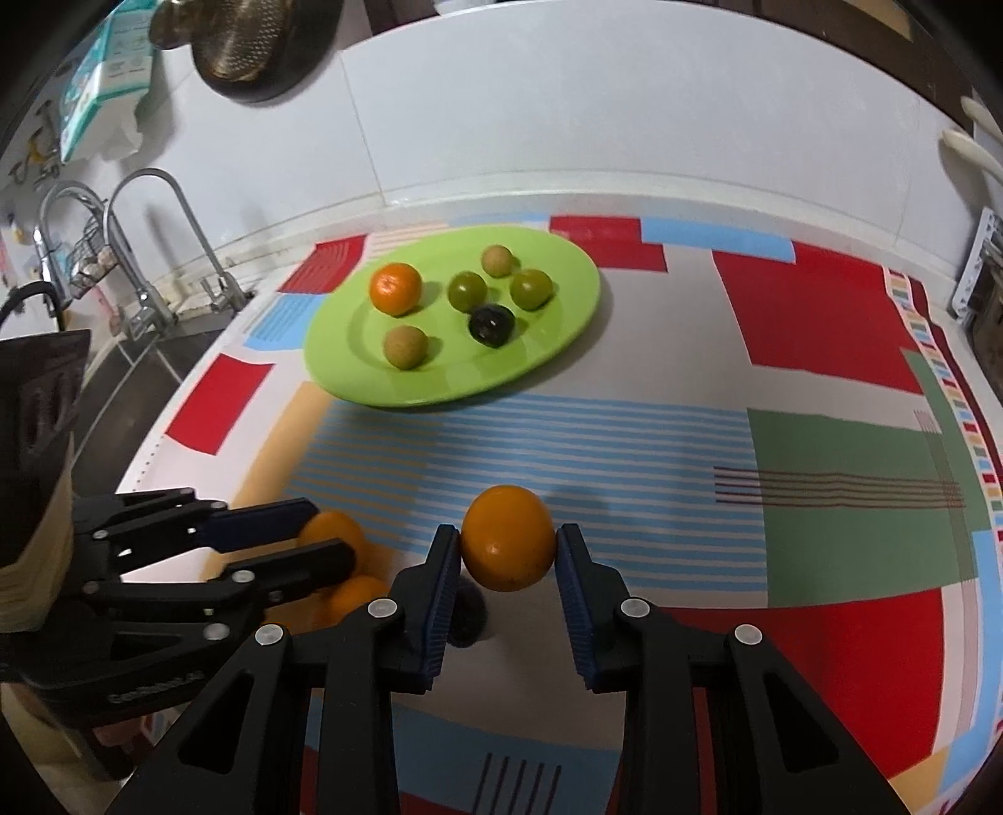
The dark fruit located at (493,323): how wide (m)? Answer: 0.027
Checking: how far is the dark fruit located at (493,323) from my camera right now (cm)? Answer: 21.8
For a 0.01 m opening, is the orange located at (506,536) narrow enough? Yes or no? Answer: No.
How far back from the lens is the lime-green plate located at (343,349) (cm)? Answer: 25.0
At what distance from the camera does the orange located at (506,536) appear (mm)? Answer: 108
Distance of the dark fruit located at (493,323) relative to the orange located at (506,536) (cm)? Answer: 14.4
